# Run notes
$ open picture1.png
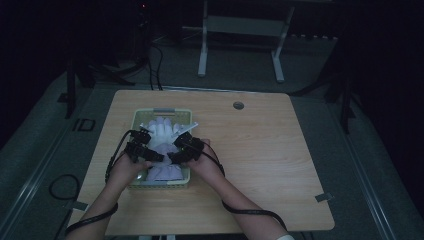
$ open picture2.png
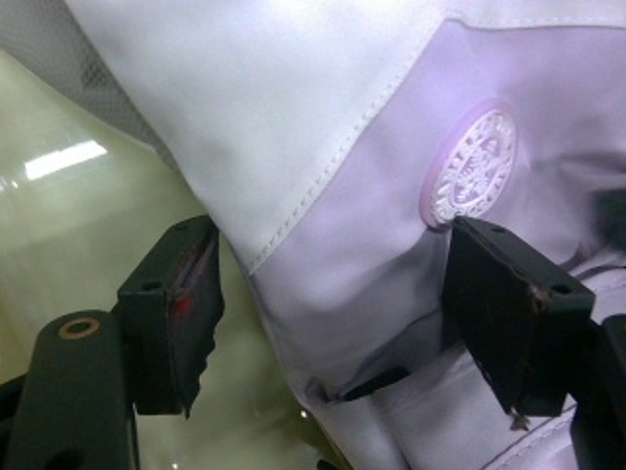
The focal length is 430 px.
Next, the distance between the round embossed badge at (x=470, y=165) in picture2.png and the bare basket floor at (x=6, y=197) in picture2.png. I'd say 0.122 metres.
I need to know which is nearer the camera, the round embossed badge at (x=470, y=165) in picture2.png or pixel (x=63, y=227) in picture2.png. The round embossed badge at (x=470, y=165) in picture2.png is nearer.
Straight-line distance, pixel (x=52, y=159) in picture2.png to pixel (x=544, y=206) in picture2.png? roughly 0.132 metres
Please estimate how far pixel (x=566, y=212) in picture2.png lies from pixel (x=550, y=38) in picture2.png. The distance is about 0.039 metres.
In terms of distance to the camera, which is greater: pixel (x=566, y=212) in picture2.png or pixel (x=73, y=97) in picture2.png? It's pixel (x=73, y=97) in picture2.png.
